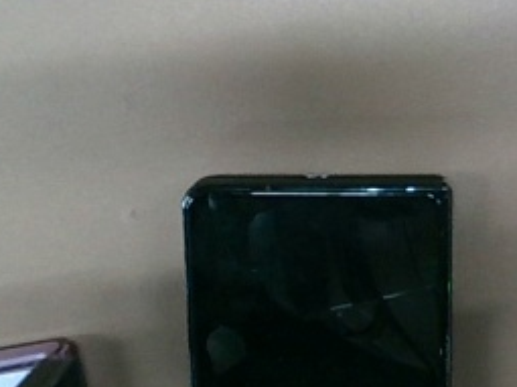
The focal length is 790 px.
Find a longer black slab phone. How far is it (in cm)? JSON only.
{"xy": [315, 272], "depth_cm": 20.6}
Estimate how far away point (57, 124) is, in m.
0.21
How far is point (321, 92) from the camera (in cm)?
21.0
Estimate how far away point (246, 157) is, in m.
0.21
